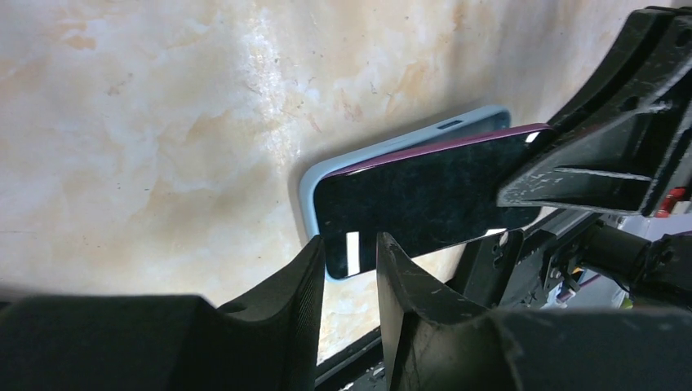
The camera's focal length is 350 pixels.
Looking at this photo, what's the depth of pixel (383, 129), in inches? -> ~7.9 inches
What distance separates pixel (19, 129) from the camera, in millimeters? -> ~111 millimeters
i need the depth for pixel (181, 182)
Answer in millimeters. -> ~147 millimeters
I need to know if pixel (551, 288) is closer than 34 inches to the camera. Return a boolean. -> True
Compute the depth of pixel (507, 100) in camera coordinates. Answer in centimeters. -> ~26.2 centimeters
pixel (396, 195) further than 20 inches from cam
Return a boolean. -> False
